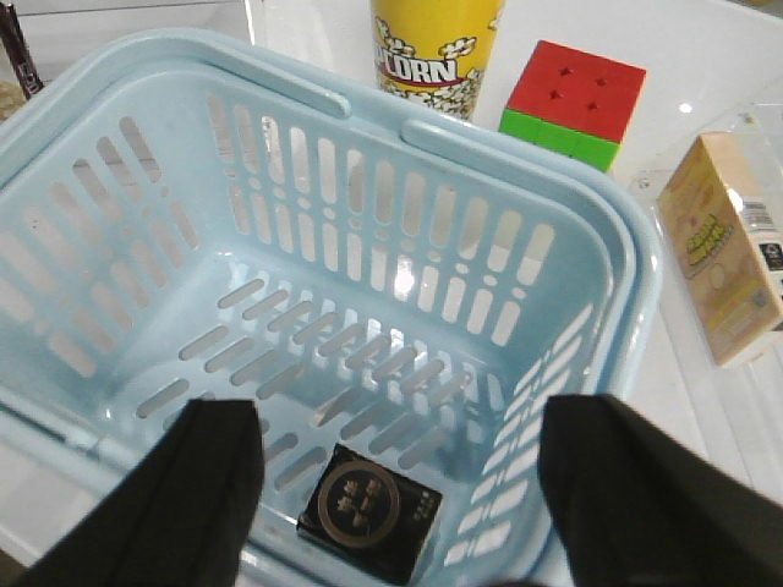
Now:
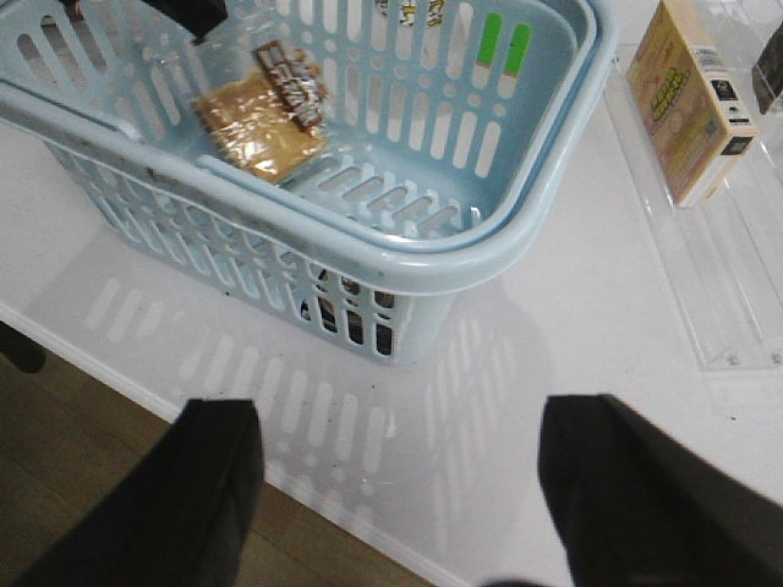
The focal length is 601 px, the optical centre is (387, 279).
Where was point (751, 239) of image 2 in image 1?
out of view
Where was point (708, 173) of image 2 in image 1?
[756, 344]
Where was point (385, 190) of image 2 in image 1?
[393, 352]
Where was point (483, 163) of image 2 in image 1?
[501, 333]
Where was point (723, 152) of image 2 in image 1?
[773, 329]
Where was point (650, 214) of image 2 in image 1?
[689, 377]
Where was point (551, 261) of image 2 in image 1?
hidden
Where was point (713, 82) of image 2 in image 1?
[762, 246]
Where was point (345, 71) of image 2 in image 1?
[346, 236]
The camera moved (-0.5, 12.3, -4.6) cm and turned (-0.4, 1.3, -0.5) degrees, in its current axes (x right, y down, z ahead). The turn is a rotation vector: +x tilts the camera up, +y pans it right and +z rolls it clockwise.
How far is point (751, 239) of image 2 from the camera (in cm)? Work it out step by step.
In image 1: out of view, so can't triangulate
Depth: about 48.6 cm
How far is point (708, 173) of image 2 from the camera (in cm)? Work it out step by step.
In image 1: (756, 344)
Lens distortion: small
Corrected for the turn = (756, 344) rotated by (0.4, -1.3, 0.5) degrees = (737, 342)
Parallax in y = 342 - 173 = 169 px
Pixels from centre = 342 - 279 = 63 px
Depth = (focal length * move down - pixels from centre * move ahead) / parallax = (601 * 12.3 - 63 * (-4.6)) / 169 = (7392.3 - (-289.8)) / 169 = 7682.1 / 169 = 45.5 cm
